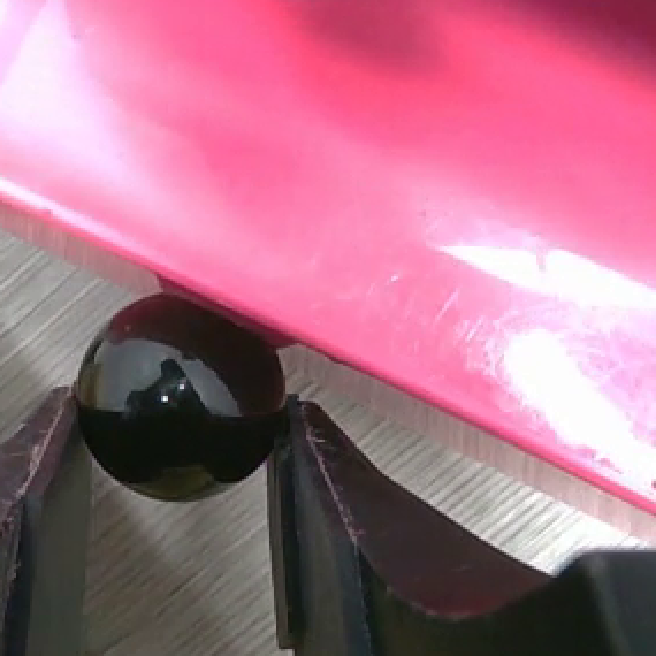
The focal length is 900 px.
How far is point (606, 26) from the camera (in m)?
0.155
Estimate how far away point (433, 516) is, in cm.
9.6
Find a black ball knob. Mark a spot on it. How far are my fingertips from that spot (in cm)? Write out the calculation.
Where the fingertips would meet: pixel (191, 428), depth ≈ 14.9 cm
Black ball knob: pixel (182, 390), depth ≈ 13.0 cm
Ahead = object depth - fingertip depth = 13.0 - 14.9 = -1.9 cm
Right of the fingertips ≈ -0.1 cm
Down from the fingertips ≈ -0.8 cm
Distance = sqrt(ahead^2 + right^2 + down^2) = sqrt((-1.9)^2 + (-0.1)^2 + (-0.8)^2) = 2.1 cm
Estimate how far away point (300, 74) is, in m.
0.161
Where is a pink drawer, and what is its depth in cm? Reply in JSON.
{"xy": [44, 26], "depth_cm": 16.9}
